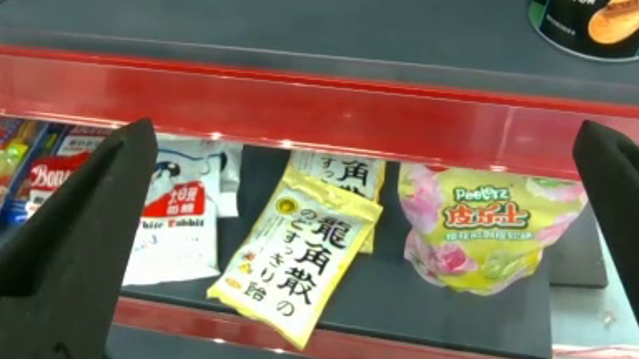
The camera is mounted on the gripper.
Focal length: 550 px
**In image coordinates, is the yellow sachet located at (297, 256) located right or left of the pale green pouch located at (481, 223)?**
Left

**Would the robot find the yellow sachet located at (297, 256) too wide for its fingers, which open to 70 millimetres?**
Yep

